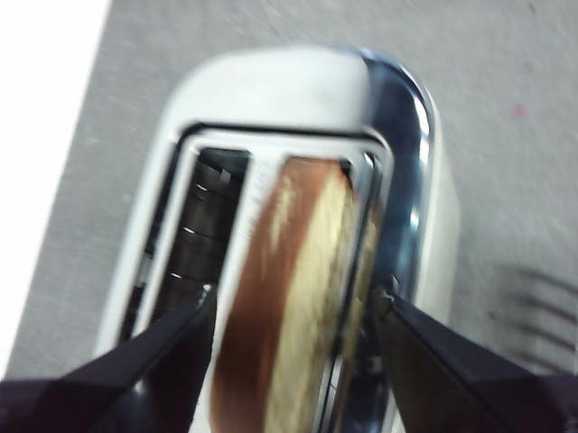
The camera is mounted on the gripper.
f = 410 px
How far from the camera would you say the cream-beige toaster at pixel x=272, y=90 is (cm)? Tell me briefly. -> Depth: 21 centimeters.
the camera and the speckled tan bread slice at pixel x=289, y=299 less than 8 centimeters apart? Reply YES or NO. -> NO.
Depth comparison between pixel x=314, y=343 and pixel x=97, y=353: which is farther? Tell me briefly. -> Pixel x=97, y=353 sits farther back.
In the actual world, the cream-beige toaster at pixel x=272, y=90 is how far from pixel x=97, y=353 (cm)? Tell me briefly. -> About 17 centimeters apart.
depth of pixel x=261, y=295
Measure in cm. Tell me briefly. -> That's 17 centimeters.
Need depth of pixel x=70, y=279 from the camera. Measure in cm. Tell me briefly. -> 50 centimeters from the camera.
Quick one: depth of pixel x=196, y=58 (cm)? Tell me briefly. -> 49 centimeters.
